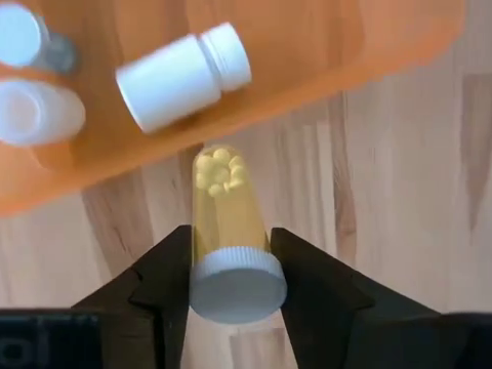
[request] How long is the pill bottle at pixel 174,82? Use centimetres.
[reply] 7 cm.
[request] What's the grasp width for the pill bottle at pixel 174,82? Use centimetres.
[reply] 4 cm.
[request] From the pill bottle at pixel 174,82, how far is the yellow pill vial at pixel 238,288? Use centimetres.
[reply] 13 cm.
